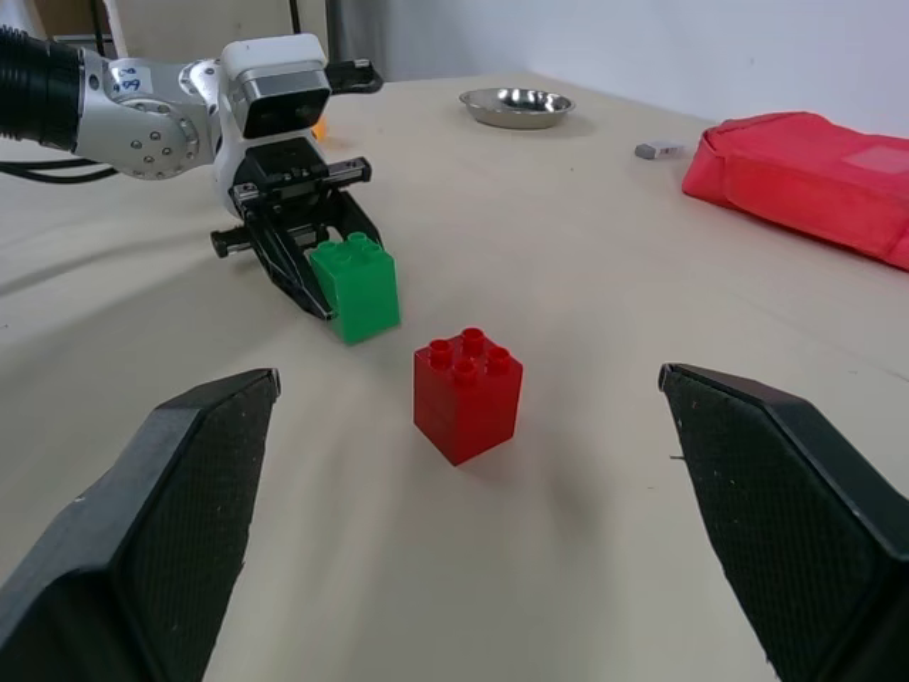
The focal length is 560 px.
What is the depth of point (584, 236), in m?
0.41
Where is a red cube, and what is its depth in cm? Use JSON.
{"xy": [465, 375], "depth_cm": 20.7}
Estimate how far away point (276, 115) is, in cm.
28.4
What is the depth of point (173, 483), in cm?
6.4
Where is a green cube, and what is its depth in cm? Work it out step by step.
Position in the image: (355, 270)
Edges: (346, 242), (376, 332)
Apparent span = sqrt((376 - 346)**2 + (332 - 242)**2) = 95 px
Actual span ~ 4.8 cm
Distance = focal length * actual span / apparent span = 560 * 4.8 / 95 = 28.3 cm
